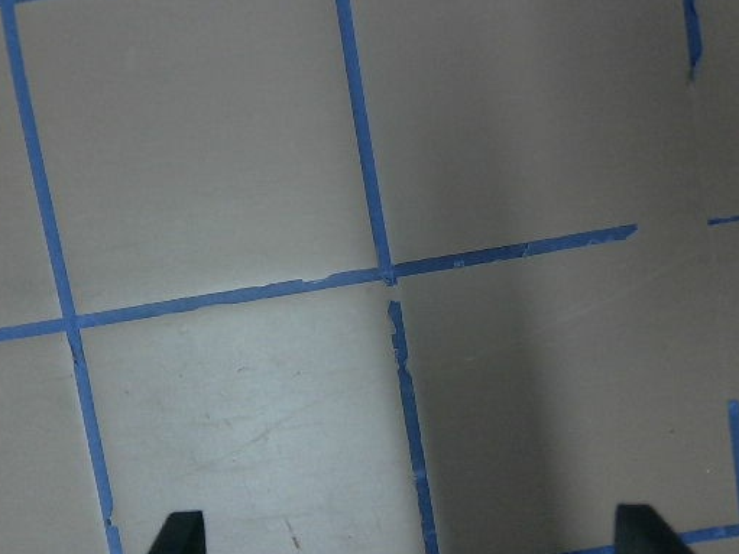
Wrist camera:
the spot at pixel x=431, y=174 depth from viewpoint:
49 centimeters
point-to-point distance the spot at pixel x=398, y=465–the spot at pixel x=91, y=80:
36 centimeters
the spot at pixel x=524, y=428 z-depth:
52 centimeters
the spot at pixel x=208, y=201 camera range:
49 centimeters
